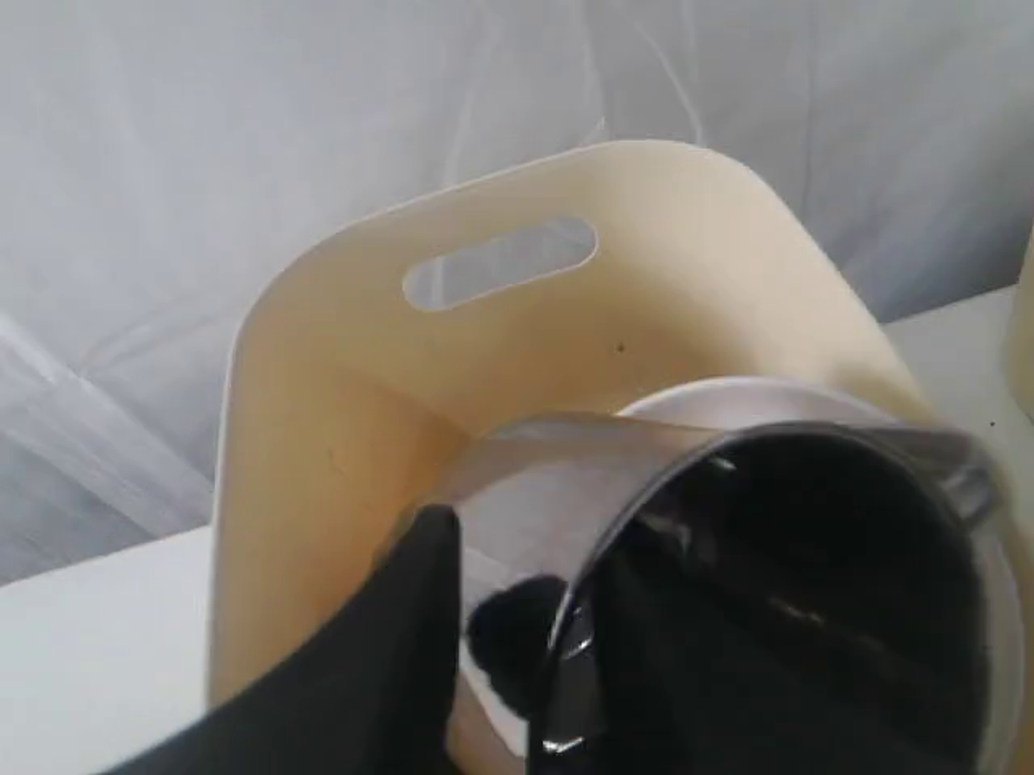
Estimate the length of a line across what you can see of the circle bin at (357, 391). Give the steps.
True size: about 18.3 cm
Edge pixels: (218, 489), (820, 249)
Size in the image = sqrt((820 - 218)^2 + (489 - 249)^2) = 648 px
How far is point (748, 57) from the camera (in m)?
0.344
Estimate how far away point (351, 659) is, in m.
0.077
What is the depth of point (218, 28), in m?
0.293
